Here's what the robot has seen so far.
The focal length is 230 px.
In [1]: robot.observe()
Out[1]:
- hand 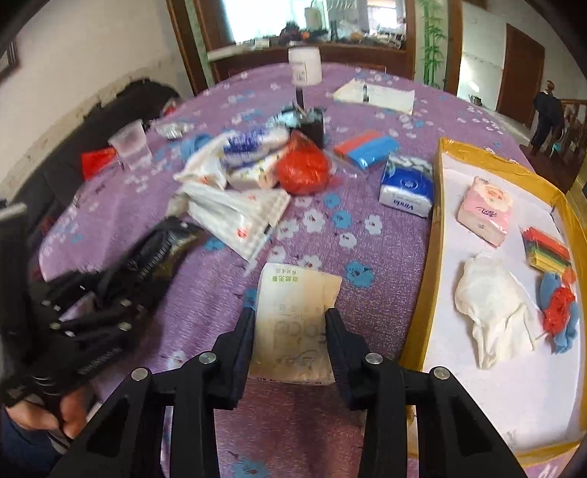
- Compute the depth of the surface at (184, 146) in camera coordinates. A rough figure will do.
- 27 cm
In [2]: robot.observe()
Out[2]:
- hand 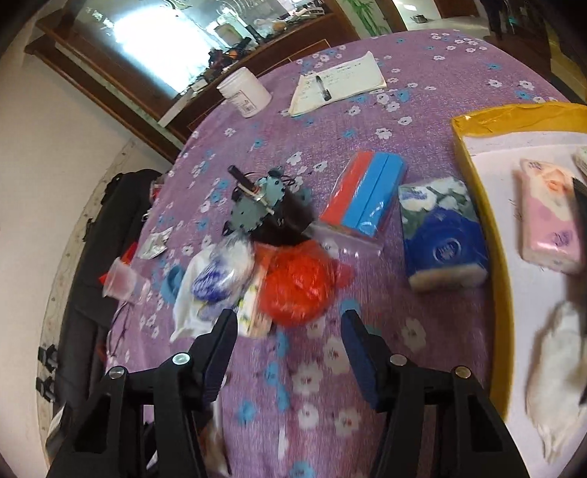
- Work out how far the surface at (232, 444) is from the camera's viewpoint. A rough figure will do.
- 14 cm
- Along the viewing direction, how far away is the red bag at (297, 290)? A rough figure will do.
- 16 cm
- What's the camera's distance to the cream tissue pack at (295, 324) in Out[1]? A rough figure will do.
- 11 cm
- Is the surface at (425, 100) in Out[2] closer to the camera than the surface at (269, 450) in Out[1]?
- no
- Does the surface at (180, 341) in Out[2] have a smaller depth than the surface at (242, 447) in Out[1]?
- no
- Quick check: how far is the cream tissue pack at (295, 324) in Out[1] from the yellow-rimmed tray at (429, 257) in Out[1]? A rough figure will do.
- 12 cm
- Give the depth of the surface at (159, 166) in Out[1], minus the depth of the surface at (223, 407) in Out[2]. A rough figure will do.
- 18 cm
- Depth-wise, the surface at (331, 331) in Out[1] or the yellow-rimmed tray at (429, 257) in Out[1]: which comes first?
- the surface at (331, 331) in Out[1]
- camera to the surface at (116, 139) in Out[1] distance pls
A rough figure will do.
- 31 cm
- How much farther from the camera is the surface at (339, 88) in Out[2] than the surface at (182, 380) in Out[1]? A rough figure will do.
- 27 cm
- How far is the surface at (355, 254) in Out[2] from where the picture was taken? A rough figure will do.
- 18 cm
